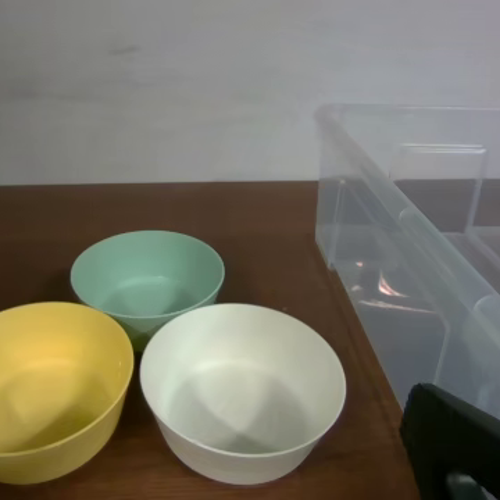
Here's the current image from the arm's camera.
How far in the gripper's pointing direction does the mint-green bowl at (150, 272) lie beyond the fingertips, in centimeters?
The mint-green bowl at (150, 272): 29.4 centimeters.
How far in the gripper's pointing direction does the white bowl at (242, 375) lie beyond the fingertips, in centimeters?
The white bowl at (242, 375): 17.7 centimeters.
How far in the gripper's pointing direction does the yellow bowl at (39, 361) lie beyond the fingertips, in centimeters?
The yellow bowl at (39, 361): 18.3 centimeters.
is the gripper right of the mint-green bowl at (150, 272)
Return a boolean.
true
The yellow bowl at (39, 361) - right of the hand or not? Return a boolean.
false
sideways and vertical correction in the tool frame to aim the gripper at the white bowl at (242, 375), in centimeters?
The in-plane displacement from the gripper axis to the white bowl at (242, 375) amounts to 3.5 centimeters right and 14.7 centimeters down.
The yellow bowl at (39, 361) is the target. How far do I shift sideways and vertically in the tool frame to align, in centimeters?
The gripper should go 10.9 centimeters left and 14.1 centimeters down.
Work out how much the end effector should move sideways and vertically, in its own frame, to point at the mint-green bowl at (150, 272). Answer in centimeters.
Shift 3.9 centimeters left and 12.9 centimeters down.
